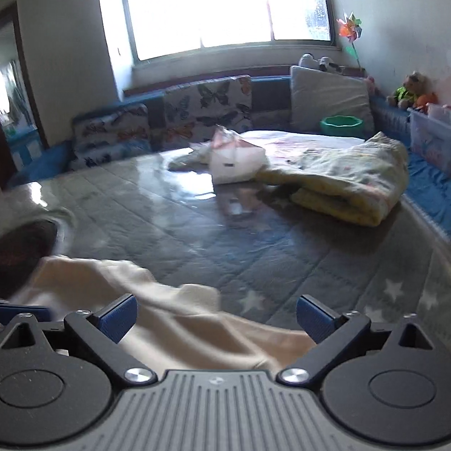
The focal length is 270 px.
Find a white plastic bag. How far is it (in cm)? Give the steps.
Position in the image: (237, 159)
Edges: (210, 152), (258, 170)
Size in pixels = √((258 - 210)² + (170 - 152)²) = 51 px
Actual size ≈ 7.4 cm
Depth = focal length · actual size / size in pixels = 270 · 7.4 / 51 = 39.2 cm
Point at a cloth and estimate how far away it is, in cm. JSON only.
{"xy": [357, 184], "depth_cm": 26.4}
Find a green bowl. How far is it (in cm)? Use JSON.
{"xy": [339, 125], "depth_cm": 131.8}
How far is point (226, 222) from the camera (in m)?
0.32
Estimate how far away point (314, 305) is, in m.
0.12
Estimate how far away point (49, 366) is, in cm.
4.8
